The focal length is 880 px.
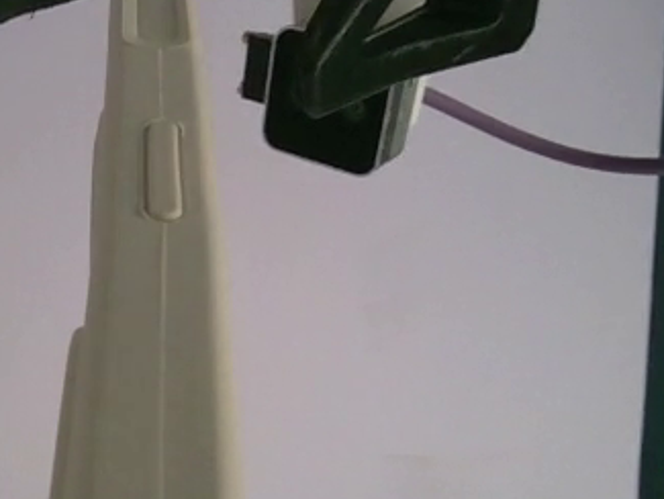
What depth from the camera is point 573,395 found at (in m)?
0.853

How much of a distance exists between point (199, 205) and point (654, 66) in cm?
97.0

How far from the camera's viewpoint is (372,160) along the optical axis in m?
0.288

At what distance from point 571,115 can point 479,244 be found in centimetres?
17.8

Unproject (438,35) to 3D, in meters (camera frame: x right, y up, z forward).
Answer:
(0.023, 0.049, 0.210)

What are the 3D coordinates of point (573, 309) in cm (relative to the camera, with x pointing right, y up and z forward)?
(21.3, -5.6, 86.9)

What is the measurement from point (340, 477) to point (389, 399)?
78 millimetres

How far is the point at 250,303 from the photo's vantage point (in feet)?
2.254

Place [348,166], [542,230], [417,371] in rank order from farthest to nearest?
1. [542,230]
2. [417,371]
3. [348,166]

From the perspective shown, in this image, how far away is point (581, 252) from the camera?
0.884m

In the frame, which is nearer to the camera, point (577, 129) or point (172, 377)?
point (172, 377)

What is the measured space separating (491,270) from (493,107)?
152 mm

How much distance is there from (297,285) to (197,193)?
2.056ft

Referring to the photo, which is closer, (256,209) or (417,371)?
(256,209)

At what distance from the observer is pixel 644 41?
3.206ft

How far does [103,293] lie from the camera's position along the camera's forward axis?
0.250 ft

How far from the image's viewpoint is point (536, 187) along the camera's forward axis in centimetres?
86.8

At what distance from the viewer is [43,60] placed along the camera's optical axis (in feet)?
2.008

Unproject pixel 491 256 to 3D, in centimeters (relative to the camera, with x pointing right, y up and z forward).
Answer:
(13.5, -0.7, 82.5)

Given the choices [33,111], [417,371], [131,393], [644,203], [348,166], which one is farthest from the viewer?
[644,203]

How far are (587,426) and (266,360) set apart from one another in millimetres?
331

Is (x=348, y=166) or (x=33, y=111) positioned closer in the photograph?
(x=348, y=166)

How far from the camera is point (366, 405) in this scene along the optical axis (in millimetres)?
731
